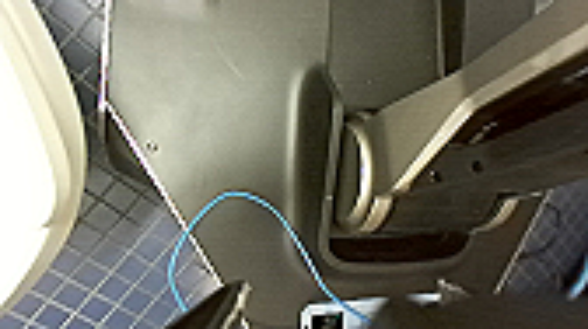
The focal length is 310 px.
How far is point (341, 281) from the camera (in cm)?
36.5
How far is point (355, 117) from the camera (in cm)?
31.1
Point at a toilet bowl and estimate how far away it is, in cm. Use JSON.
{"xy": [40, 127], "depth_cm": 16.9}
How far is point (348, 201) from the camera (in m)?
0.309
